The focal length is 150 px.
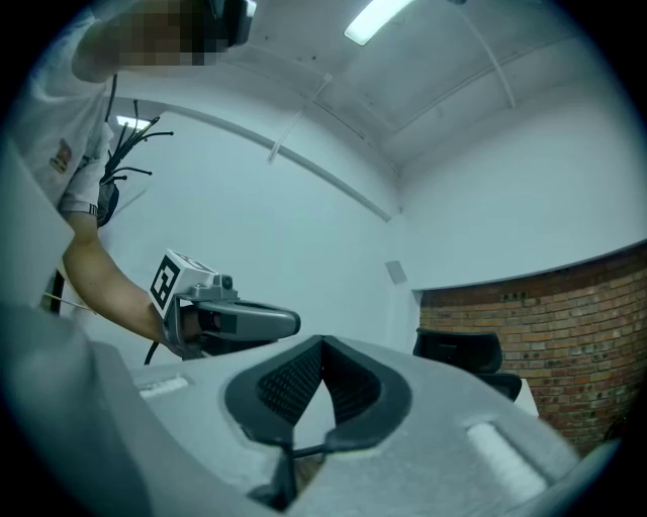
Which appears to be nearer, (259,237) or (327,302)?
(259,237)

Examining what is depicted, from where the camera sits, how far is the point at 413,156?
1.751 meters

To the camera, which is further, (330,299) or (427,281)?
(427,281)

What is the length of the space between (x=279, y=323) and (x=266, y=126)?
5.093 ft

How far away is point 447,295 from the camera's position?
3.777ft

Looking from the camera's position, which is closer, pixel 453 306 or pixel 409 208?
pixel 453 306

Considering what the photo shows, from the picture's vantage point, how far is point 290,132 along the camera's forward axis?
1129 mm

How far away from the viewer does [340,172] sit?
4.357 ft

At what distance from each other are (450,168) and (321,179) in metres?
1.469

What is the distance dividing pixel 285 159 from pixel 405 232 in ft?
4.560

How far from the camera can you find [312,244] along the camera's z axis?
108.6 cm

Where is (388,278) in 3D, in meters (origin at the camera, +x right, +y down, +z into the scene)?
(0.632, 0.195, 1.458)

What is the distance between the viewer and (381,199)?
158.5 cm

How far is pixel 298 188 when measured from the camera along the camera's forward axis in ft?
3.674

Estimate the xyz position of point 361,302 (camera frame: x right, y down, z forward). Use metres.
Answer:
(0.296, 0.361, 1.216)

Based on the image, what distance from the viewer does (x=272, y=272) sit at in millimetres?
901

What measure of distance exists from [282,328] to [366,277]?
4.065 ft

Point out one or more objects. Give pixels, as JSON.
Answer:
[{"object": "chair", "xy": [460, 353]}]
